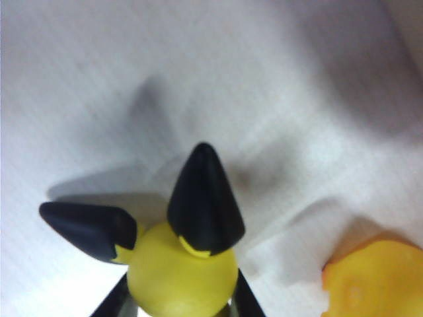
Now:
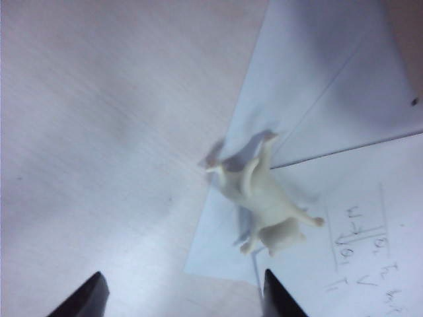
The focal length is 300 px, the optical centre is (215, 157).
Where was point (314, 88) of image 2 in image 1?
out of view
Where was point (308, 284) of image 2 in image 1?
out of view
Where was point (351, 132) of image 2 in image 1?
out of view
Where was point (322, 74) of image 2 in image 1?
out of view
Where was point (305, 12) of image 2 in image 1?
out of view
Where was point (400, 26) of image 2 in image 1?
out of view
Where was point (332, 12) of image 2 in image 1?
out of view
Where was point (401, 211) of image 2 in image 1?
out of view
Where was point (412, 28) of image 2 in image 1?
out of view
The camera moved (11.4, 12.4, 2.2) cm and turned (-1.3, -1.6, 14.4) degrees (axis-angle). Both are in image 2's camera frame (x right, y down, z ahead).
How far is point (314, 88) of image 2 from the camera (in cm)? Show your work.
In image 1: out of view, so can't triangulate
Depth by eye ≈ 13.5 cm
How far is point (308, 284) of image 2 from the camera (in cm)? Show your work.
In image 1: out of view, so can't triangulate
Depth by eye ≈ 17.7 cm
